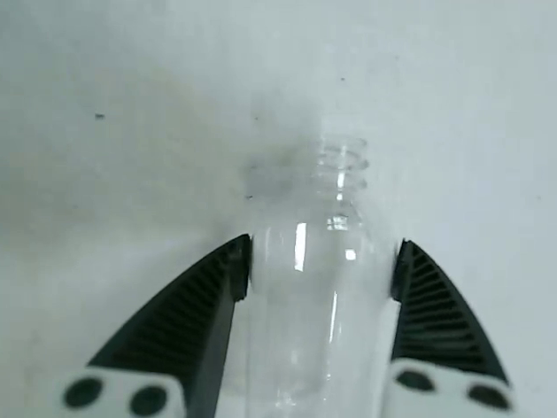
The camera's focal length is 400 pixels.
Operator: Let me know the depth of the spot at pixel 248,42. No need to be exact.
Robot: ~12 cm
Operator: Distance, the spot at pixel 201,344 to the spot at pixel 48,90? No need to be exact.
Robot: ~8 cm
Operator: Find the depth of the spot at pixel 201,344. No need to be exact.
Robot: ~9 cm
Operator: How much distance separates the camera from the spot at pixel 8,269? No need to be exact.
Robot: ~13 cm
